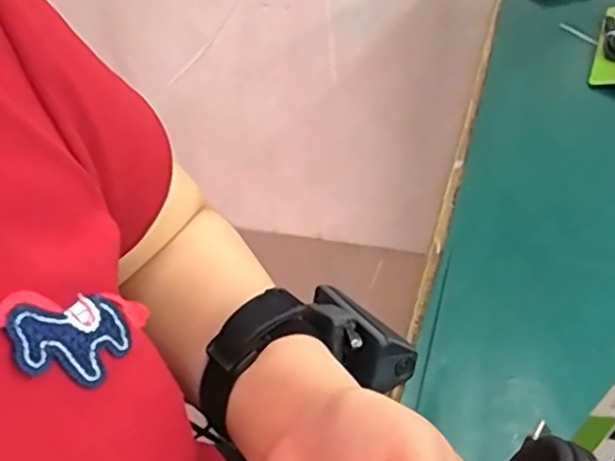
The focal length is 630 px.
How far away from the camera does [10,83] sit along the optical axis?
230mm

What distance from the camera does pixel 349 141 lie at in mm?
1324

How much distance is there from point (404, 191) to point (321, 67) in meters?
0.291

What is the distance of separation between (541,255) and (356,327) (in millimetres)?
462

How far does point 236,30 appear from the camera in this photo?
1.326 m

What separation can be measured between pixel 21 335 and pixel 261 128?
119.2cm

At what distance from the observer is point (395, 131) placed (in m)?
1.272

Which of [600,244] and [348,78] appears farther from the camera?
[348,78]

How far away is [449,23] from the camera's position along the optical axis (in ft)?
3.777

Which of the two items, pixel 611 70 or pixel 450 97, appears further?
pixel 450 97

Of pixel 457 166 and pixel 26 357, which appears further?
pixel 457 166

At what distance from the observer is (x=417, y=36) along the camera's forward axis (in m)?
1.188

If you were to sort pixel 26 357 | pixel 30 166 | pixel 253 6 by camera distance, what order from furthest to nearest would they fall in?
pixel 253 6
pixel 30 166
pixel 26 357

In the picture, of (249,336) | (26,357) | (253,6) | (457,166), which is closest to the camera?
(26,357)

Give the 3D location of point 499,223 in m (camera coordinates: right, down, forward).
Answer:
(0.243, -0.010, 0.776)

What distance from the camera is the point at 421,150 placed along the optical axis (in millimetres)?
1252

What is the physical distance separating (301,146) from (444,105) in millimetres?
320

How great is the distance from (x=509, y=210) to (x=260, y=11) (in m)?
0.740

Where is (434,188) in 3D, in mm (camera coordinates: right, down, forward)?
(258, -84, 1256)

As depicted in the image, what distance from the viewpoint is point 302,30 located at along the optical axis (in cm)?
128.5

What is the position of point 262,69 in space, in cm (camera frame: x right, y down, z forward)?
(-7.8, -31.7, 133.9)

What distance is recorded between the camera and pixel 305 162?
53.95 inches

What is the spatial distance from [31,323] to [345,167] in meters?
1.157
